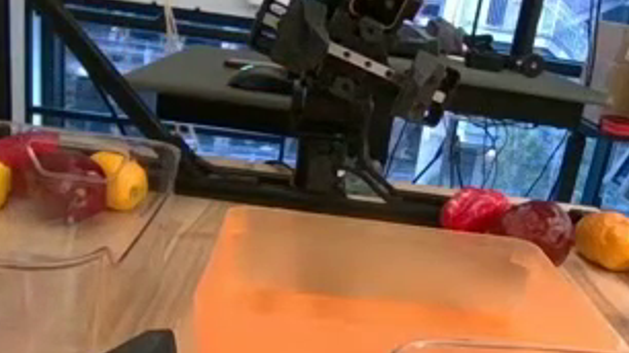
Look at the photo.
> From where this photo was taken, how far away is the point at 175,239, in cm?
About 63.4 centimetres.
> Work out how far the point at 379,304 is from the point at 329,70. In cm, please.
About 20.5 centimetres apart.
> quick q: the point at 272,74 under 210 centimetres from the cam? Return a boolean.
true
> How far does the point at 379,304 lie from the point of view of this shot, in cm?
Close to 54.0 centimetres.
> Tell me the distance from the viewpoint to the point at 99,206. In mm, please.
The camera is 653 millimetres from the point at 99,206.
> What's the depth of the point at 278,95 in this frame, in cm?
Roughly 109.2 centimetres.
